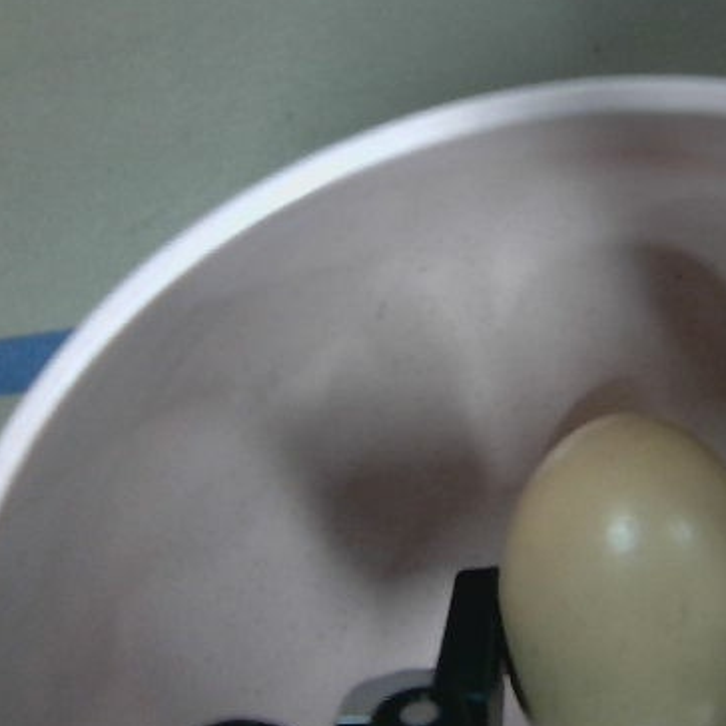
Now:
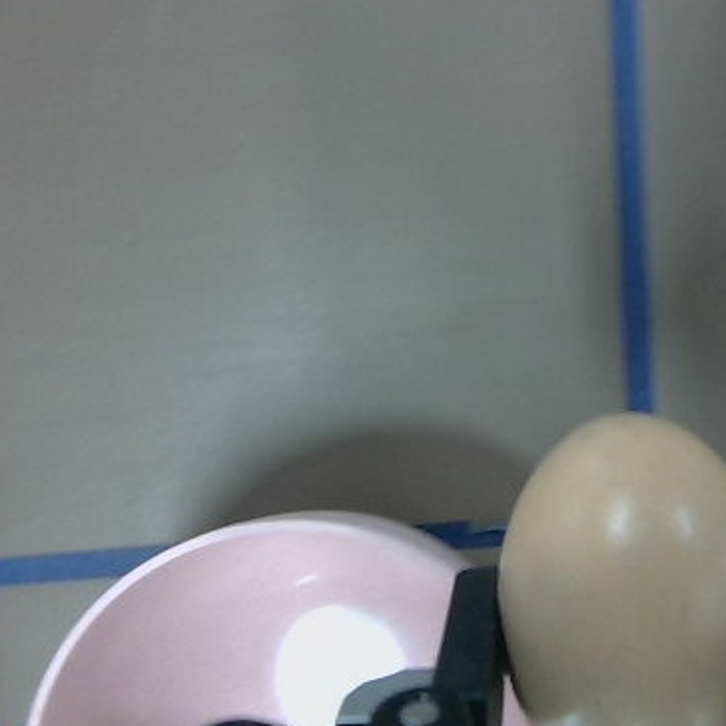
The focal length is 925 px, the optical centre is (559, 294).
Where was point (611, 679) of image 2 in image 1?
moved
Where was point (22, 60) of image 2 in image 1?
out of view
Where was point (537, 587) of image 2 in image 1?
moved
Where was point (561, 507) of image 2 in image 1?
moved
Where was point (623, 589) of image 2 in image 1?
moved
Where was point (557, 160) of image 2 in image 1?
out of view
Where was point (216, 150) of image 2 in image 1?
out of view
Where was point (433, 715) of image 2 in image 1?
on the gripper
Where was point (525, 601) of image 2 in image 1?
moved
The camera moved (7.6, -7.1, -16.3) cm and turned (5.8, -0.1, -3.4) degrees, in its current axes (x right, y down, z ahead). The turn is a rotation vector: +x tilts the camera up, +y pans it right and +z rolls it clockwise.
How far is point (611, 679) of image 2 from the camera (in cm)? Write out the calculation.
In image 1: it moved, so can't triangulate
Estimated depth ≈ 13.2 cm
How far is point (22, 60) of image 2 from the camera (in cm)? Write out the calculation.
In image 1: out of view, so can't triangulate
Estimated depth ≈ 31.1 cm
